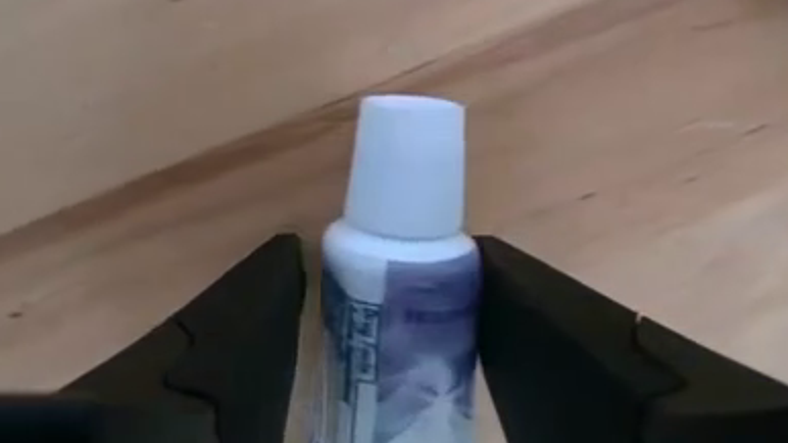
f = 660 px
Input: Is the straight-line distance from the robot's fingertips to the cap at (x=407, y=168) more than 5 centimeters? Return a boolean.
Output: False
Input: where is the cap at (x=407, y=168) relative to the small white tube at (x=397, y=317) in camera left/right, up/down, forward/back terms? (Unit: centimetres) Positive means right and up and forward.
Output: (0.1, 2.0, 0.0)
